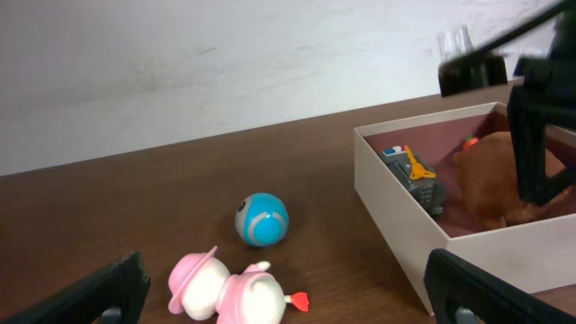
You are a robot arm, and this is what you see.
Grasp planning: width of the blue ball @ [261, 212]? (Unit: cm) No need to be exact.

Just about 6 cm.

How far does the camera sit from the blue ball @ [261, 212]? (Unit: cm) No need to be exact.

30 cm.

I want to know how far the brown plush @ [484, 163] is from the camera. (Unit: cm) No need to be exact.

31 cm or so.

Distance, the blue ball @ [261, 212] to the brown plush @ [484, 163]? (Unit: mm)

Looks like 242 mm.

